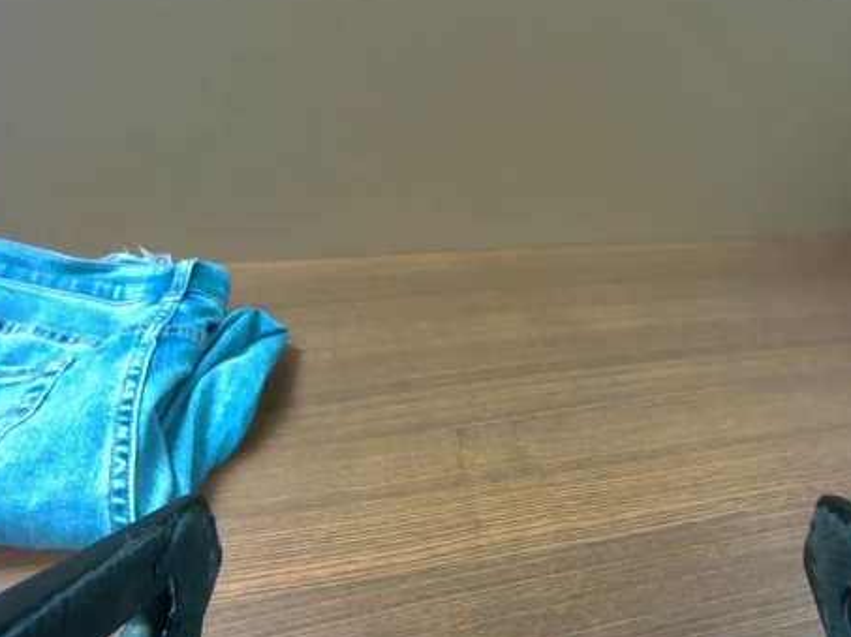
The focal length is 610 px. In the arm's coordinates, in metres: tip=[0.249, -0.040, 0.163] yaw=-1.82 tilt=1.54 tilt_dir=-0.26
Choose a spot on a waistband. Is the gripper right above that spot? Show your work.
Waistband: at (123, 279)
Where the gripper would land: below the image
Error right in the image ~ -0.264 m
Error up in the image ~ 0.313 m
Image right, in the arm's axes = (cos(yaw), sin(yaw)) = (cos(-1.82), sin(-1.82)) = (-0.247, -0.969)
Image up, in the arm's axes = (-sin(yaw), cos(yaw)) = (0.969, -0.247)
Move = error right * image right + error up * image up = -0.264 * (-0.247, -0.969) + 0.313 * (0.969, -0.247) = (0.369, 0.179) m
Goal = tip + move = (0.249, -0.040) + (0.369, 0.179) = (0.618, 0.139) m
Length of the move = sqrt(0.369**2 + 0.179**2) = 0.410 m
Lined up (within 0.02 m)? 0.410 >= 0.02, so no
